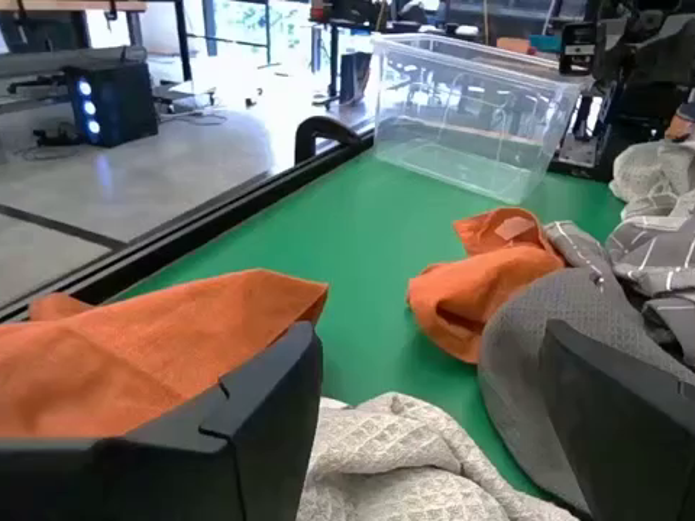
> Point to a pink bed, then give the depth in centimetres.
not in the image
> Does this frame include the light grey towel? (Y/N)
Y
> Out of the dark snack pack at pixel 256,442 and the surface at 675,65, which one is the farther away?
not visible
